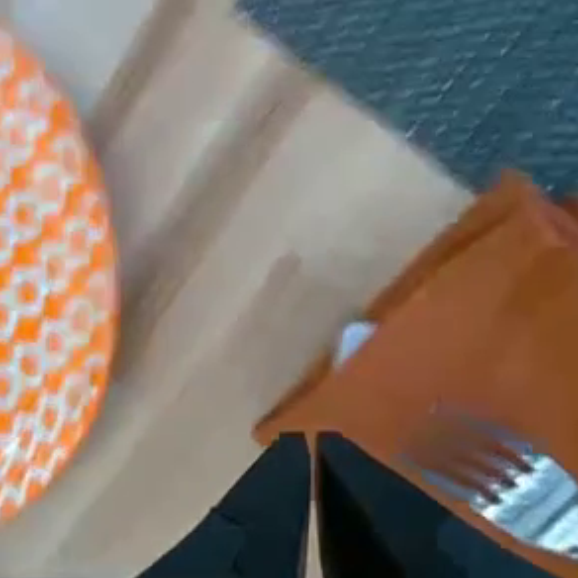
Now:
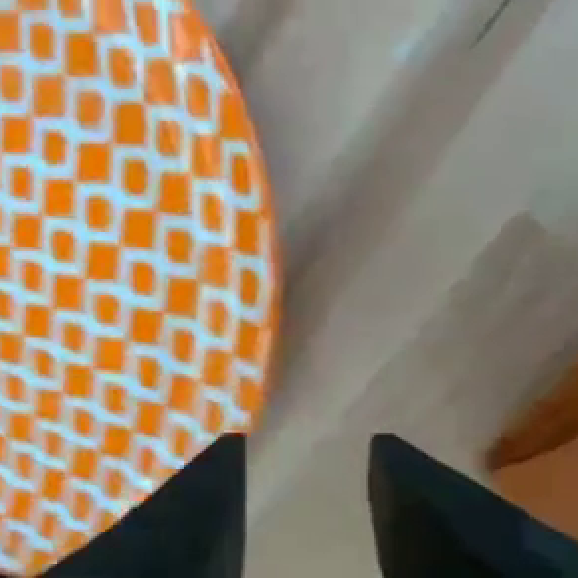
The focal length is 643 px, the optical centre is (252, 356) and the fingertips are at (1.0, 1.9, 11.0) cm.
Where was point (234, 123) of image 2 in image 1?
[93, 179]
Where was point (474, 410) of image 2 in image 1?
[258, 391]
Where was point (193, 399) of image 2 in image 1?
[61, 384]
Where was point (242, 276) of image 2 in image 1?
[95, 289]
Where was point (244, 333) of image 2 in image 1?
[96, 331]
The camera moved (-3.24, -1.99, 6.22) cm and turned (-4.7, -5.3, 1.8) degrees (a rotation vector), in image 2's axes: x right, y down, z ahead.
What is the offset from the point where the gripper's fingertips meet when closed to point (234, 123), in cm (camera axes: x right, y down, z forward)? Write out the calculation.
Match in image 1: (93, 179)
Lens distortion: small
Corrected for the turn = (93, 179) rotated by (4.7, 5.3, -1.8) degrees = (145, 129)
Disparity in x = 145 - 234 = -89 px
Pixels from centre = 145 - 252 = -107 px
Depth = (focal length * move right - pixels from centre * move ahead) / disparity = (643 * (-3.24) - (-107) * 6.22) / (-89) = (-2083.32 - (-665.54)) / (-89) = -1417.78 / (-89) = 15.9 cm
Right of the camera = (x - centre x) * depth / focal length = (234 - 252) * 15.9 / 643 = -0.4 cm
Down from the camera = (y - centre y) * depth / focal length = (123 - 356) * 15.9 / 643 = -5.8 cm
From the fingertips = (right, down, depth) - fingertips = (-0.4, -5.8, 15.9) - (1.0, 1.9, 11.0) = (-1.4, -7.7, 4.9) cm
Would closing now pinch that exact spot? no
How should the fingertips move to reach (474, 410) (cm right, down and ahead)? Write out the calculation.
Match in image 1: (258, 391)
Lens distortion: small
Corrected for the turn = (258, 391) rotated by (4.7, 5.3, -1.8) degrees = (318, 337)
Disparity in x = 318 - 474 = -156 px
Pixels from centre = 318 - 252 = 66 px
Depth = (focal length * move right - pixels from centre * move ahead) / disparity = (643 * (-3.24) - 66 * 6.22) / (-156) = (-2083.32 - 410.52) / (-156) = -2493.84 / (-156) = 16.0 cm
Right of the camera = (x - centre x) * depth / focal length = (474 - 252) * 16.0 / 643 = 5.5 cm
Down from the camera = (y - centre y) * depth / focal length = (410 - 356) * 16.0 / 643 = 1.3 cm
From the fingertips = (right, down, depth) - fingertips = (5.5, 1.3, 16.0) - (1.0, 1.9, 11.0) = (4.5, -0.6, 5.0) cm
Would closing now pinch that exact spot? no
